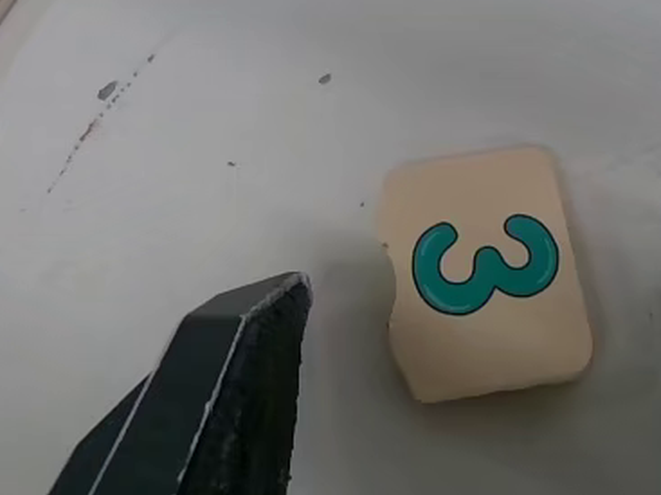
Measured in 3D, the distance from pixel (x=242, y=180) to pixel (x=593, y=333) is 61 mm.
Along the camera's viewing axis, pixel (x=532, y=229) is 104 mm out.
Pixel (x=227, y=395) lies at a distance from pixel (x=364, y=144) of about 59 mm.
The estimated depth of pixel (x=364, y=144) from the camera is 116 mm.
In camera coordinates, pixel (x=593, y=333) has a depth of 98 mm.
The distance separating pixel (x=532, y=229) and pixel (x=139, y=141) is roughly 68 mm.
